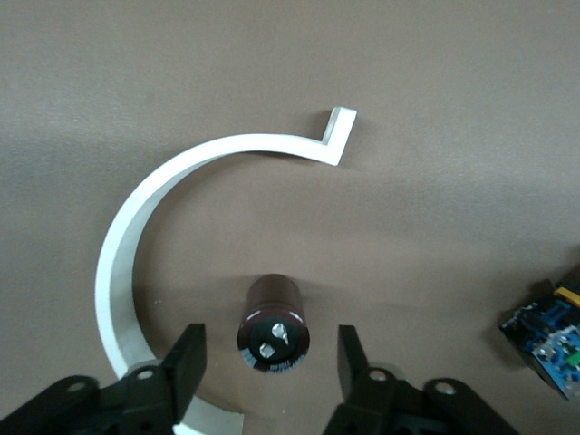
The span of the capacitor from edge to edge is 25 millimetres.
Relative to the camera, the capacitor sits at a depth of 139 millimetres.
